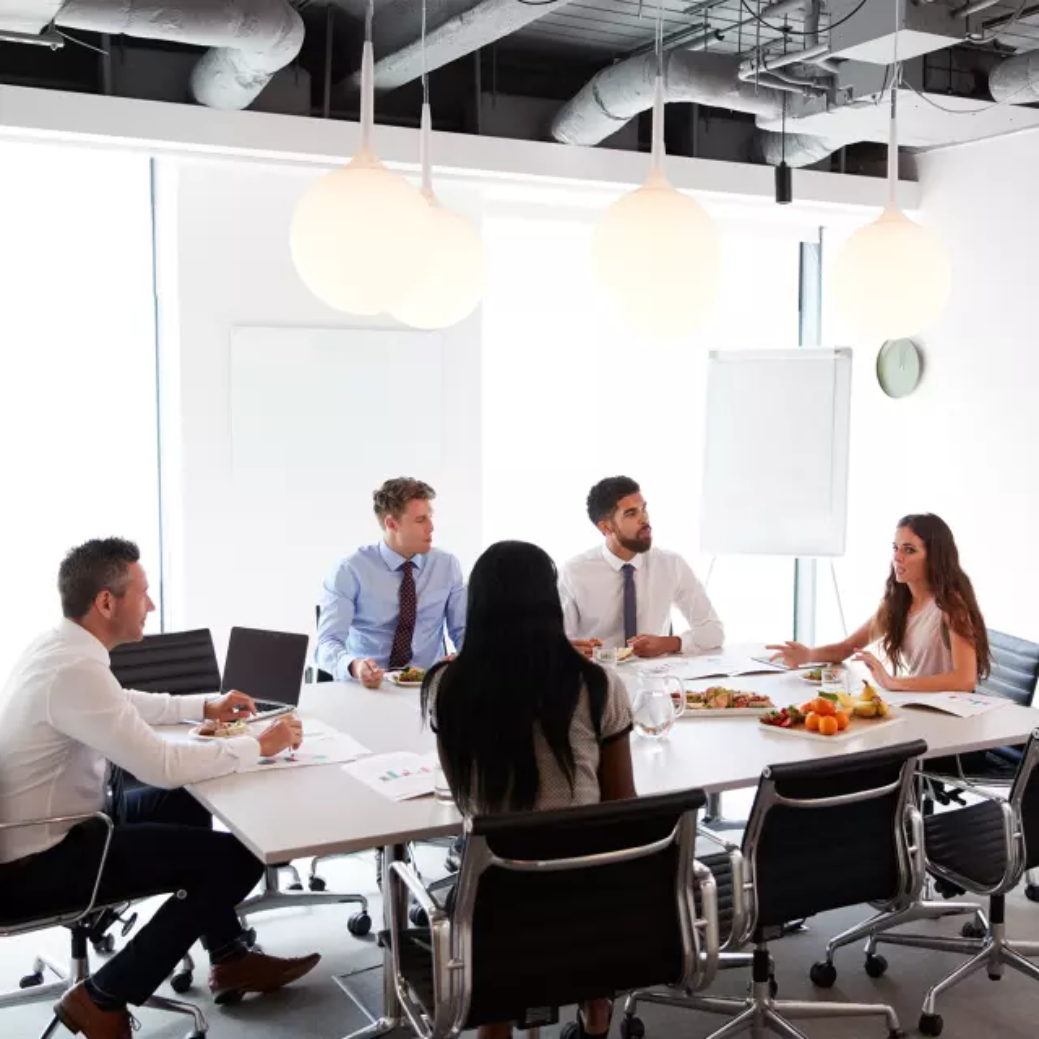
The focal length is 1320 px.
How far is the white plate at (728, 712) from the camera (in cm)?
380.3
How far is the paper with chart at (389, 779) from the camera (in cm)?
320.3
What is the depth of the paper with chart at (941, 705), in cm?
395.9
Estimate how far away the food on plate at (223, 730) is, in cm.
348.6
